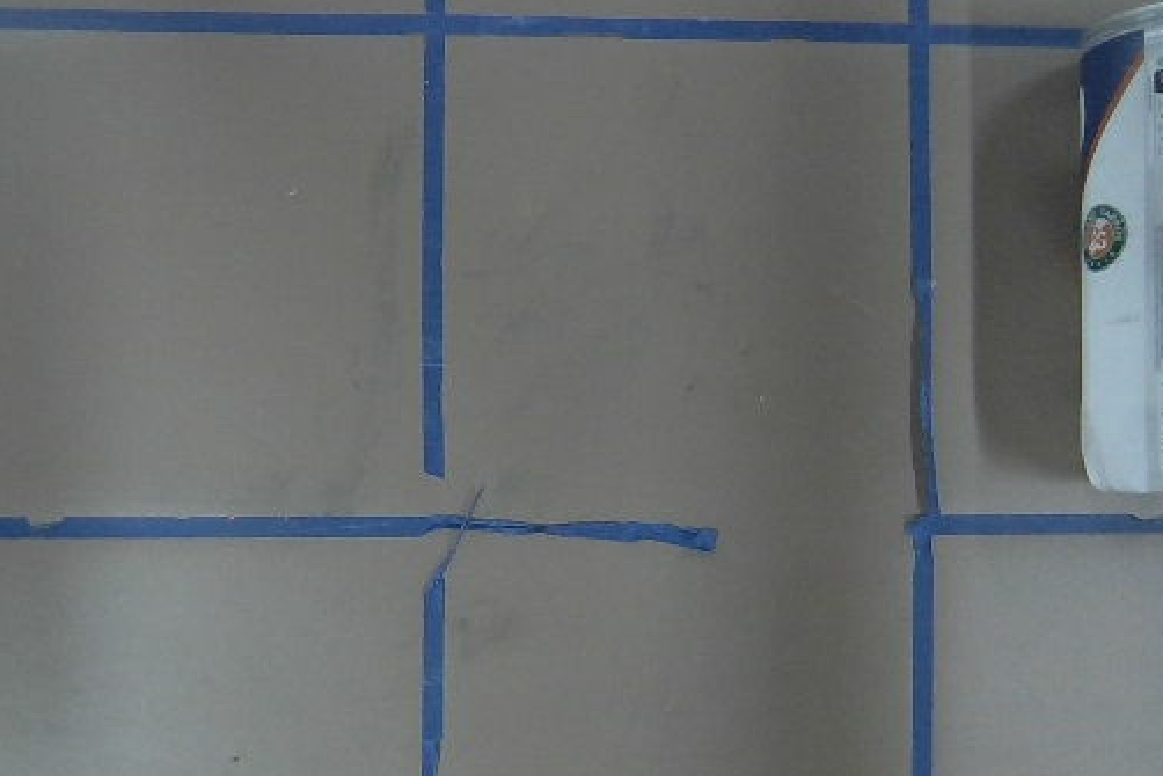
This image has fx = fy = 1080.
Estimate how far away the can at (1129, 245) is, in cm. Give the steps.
Actual span ≈ 21.4 cm
Opposite edges: (1129, 12), (1129, 492)
Span in the image = 492 - 12 = 480 px
Distance = focal length × actual span / span in the image = 1080 × 21.4 / 480 = 48.1 cm
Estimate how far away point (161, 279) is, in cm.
50.6
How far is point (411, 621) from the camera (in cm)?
51.2
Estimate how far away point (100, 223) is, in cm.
50.5
